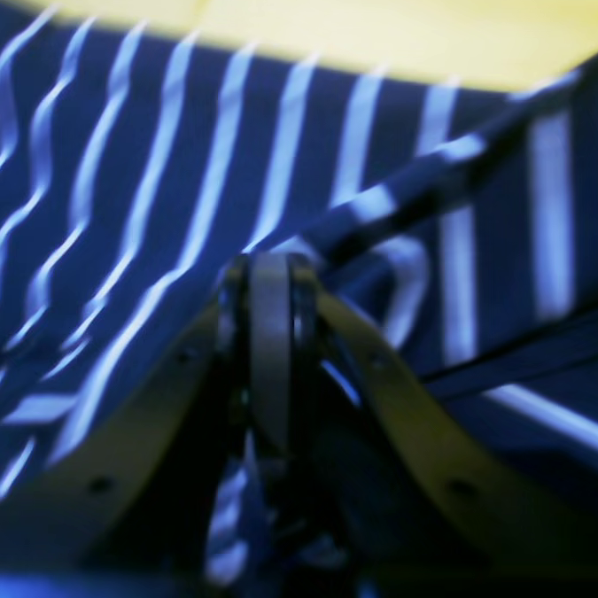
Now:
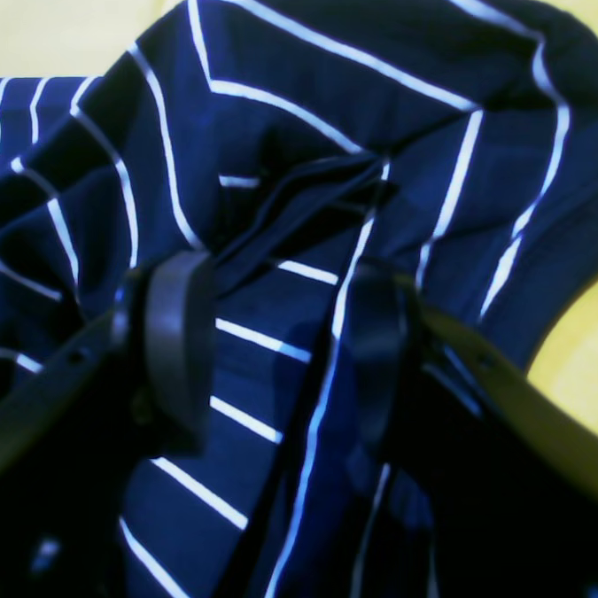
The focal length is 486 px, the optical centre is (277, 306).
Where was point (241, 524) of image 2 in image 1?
hidden
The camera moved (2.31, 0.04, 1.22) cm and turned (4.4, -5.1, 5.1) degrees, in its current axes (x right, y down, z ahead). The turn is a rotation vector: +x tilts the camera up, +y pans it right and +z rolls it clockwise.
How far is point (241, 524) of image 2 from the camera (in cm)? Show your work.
Same point in image 1: hidden, so can't triangulate
Depth ≈ 14.3 cm
